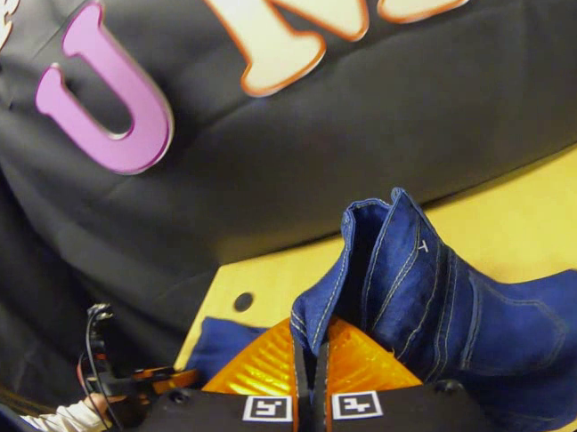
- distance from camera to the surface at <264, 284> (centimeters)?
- 58.0 centimeters
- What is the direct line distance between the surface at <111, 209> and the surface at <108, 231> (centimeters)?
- 10.3 centimeters
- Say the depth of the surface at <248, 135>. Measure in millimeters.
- 441 millimeters
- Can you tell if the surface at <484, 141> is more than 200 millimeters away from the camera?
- yep
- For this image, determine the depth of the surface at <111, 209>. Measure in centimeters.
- 60.4 centimeters
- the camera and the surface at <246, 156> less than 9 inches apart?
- nope
